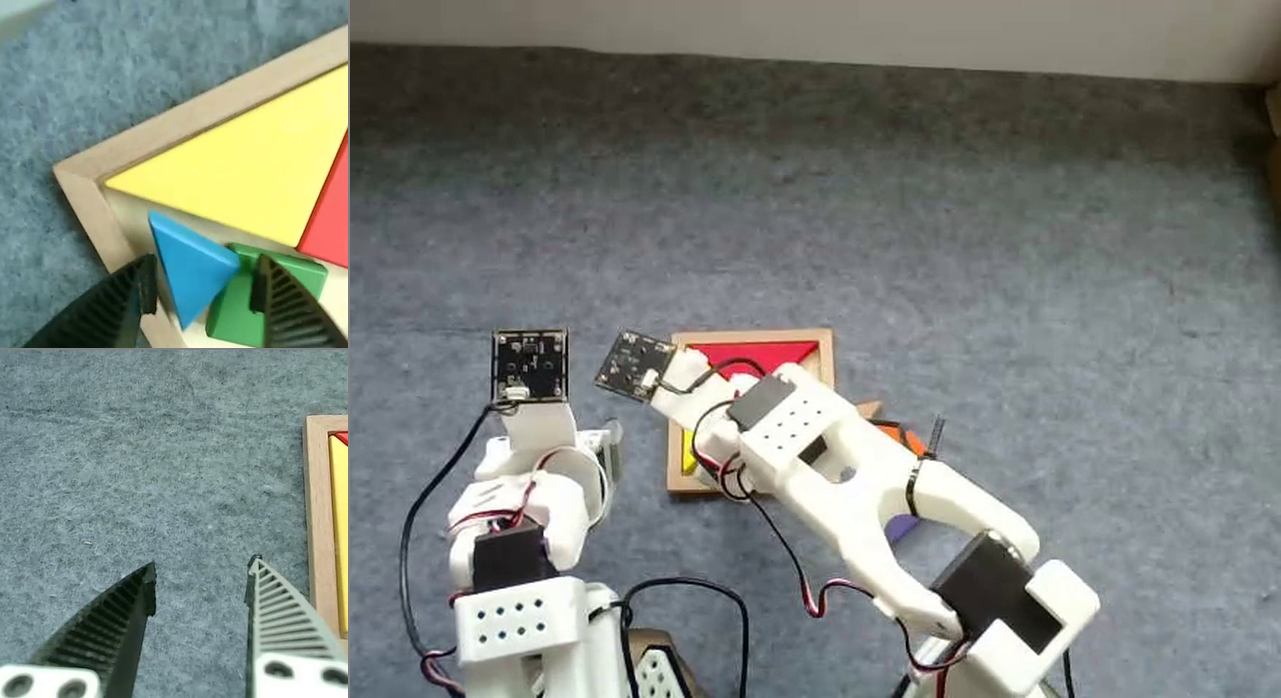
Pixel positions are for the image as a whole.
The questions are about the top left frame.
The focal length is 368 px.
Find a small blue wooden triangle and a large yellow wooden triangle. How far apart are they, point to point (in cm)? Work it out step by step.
Small blue wooden triangle: at (190, 262), depth ≈ 11.8 cm
Large yellow wooden triangle: at (255, 164), depth ≈ 12.2 cm
Difference across the image ≈ 3.8 cm
Depth difference = 12.2 - 11.8 = 0.4 cm
Straight-line distance = √(difference across the image² + depth difference²) = √(3.8² + 0.4²) = 3.8 cm
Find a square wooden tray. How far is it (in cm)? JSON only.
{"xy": [87, 205], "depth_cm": 12.3}
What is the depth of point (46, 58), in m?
0.12
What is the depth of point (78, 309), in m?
0.10
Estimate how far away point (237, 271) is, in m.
0.12
